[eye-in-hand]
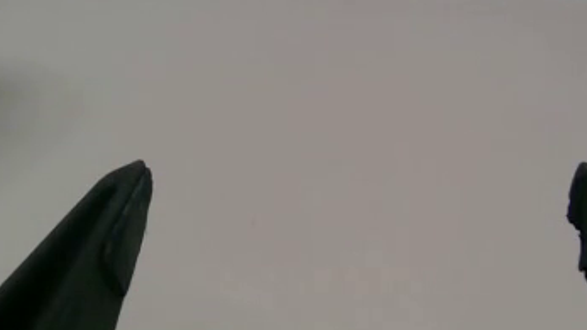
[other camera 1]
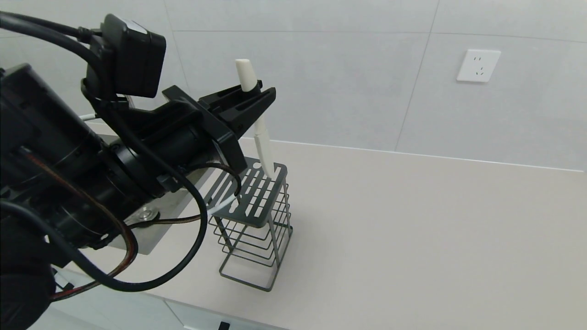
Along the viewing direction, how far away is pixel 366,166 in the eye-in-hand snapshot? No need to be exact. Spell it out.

forty-three centimetres

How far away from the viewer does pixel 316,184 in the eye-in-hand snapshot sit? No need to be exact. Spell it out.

forty-one centimetres

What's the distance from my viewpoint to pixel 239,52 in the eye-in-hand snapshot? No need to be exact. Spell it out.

fifty-nine centimetres

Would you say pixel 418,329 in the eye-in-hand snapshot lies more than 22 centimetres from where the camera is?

yes

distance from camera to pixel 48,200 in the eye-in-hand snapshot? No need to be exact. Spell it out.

forty-one centimetres

